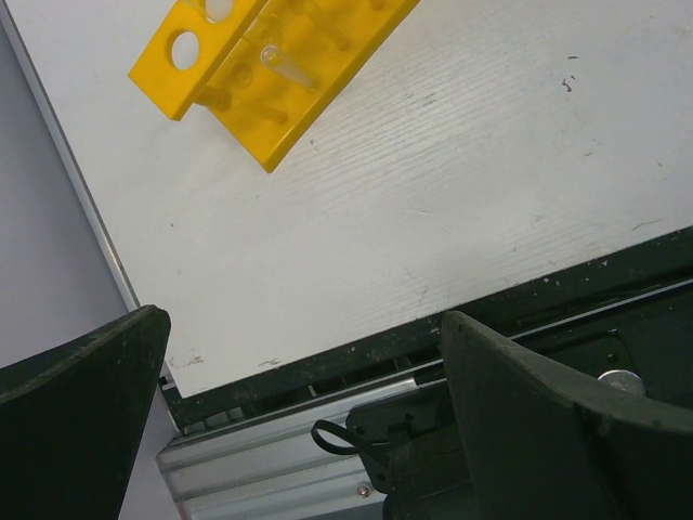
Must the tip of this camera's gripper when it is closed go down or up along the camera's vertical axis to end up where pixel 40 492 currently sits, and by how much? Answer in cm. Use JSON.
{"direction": "down", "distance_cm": 2.3}

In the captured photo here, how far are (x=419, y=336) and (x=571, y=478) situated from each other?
28.1cm

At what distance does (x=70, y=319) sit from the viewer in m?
0.40

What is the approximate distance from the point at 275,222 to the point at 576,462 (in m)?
0.31

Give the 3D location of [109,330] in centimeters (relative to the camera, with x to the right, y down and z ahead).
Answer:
(-5.8, 1.7, 11.1)

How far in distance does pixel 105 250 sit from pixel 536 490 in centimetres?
42.2

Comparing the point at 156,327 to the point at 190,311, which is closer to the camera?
the point at 156,327

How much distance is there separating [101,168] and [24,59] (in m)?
0.14

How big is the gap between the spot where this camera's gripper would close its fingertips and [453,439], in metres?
0.13

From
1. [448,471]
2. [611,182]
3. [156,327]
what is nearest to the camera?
[156,327]

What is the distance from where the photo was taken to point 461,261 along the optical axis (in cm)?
33.0

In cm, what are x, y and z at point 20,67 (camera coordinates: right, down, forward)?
(-32.1, -18.9, 43.9)

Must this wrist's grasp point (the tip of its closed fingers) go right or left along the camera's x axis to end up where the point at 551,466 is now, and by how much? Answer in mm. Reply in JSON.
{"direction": "right", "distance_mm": 49}

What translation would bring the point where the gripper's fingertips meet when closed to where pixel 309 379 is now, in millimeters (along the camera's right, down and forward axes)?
(-17, 79, 233)

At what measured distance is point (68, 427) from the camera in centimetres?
8.8

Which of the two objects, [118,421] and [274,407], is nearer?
[118,421]

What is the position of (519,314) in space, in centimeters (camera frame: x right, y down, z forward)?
(12.0, 3.8, 33.2)

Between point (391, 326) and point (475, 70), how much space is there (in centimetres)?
18.3

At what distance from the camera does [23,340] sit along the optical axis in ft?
1.15

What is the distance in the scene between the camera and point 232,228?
1.208 ft

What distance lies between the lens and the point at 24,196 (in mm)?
398

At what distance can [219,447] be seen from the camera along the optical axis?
408mm

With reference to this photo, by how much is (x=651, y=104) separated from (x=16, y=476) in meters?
0.34

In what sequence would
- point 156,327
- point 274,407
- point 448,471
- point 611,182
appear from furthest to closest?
point 274,407, point 611,182, point 448,471, point 156,327

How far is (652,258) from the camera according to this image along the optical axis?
0.31 meters

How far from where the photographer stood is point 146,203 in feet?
1.26
